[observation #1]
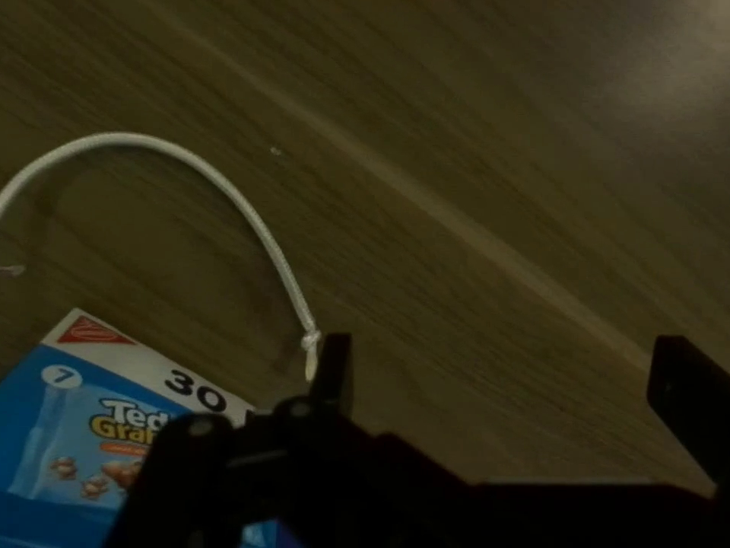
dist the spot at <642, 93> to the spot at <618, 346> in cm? 14.3 cm.
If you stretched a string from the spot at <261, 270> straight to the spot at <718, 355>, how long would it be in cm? 27.7 cm.
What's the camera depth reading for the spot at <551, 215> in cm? 29.5 cm.
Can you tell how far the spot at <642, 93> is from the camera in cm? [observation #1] 27.8 cm.
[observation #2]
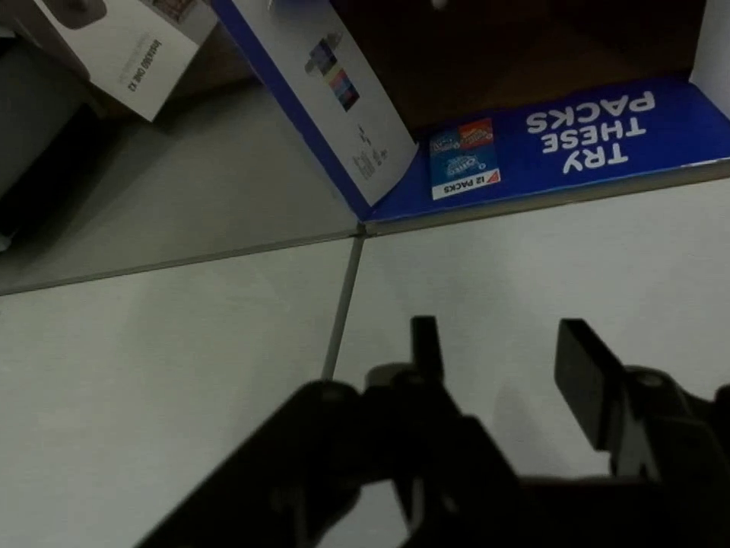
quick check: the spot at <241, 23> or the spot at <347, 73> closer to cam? The spot at <241, 23>.
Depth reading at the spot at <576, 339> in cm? 15.1 cm.
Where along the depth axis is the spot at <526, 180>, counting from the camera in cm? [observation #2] 34.6 cm.
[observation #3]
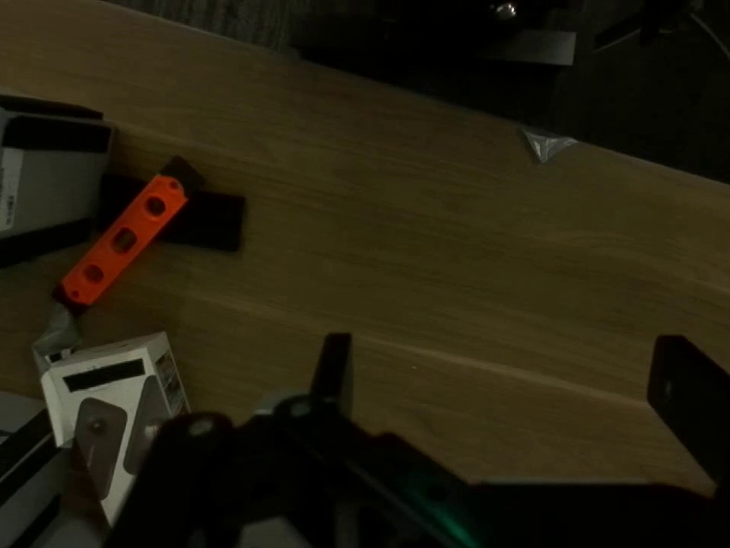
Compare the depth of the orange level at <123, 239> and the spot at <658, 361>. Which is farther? The orange level at <123, 239>.
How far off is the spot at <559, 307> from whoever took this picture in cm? 67.5 cm.
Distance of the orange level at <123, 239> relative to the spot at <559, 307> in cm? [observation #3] 51.7 cm.
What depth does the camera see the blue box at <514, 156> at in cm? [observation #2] 36.2 cm.
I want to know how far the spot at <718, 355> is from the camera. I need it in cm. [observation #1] 32.8 cm.
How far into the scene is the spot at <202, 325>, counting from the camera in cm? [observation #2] 38.9 cm.
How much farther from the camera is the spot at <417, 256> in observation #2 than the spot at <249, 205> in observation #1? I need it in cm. 7.1 cm.
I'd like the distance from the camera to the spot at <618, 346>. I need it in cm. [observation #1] 32.2 cm.
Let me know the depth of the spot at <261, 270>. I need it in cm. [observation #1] 29.5 cm.
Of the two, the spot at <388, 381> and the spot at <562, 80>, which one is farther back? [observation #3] The spot at <562, 80>.
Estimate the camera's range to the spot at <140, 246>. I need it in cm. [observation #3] 63.8 cm.
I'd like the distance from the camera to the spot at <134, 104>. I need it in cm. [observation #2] 55.2 cm.
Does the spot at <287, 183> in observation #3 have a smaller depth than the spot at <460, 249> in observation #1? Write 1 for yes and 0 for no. 0
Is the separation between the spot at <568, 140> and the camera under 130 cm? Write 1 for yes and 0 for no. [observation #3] 1
